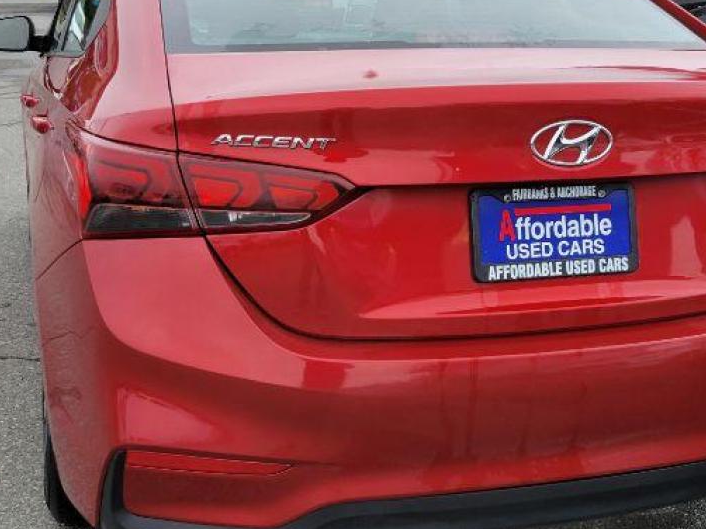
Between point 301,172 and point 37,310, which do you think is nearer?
point 301,172

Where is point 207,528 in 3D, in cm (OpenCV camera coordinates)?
(-27, 49, 204)

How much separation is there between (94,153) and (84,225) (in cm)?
14

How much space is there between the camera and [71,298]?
7.07ft

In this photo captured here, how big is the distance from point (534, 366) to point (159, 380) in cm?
69

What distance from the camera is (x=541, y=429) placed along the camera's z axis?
2069mm

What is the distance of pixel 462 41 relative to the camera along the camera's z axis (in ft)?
7.97

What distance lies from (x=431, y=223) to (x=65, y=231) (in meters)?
0.76

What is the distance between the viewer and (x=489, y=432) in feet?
6.69

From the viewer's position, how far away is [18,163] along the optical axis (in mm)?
7335

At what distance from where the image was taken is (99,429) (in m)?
2.06

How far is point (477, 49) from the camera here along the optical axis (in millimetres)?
2351

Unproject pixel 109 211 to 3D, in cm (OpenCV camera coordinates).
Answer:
(-45, -10, 200)

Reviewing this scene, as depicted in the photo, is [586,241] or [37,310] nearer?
[586,241]

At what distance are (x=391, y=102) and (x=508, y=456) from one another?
2.28 feet

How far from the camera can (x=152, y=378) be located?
1.97 m

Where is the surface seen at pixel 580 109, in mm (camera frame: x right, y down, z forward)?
(426, -291, 2041)

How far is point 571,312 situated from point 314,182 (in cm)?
55

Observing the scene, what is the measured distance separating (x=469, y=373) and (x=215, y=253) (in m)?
0.51

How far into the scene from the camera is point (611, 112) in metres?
2.06
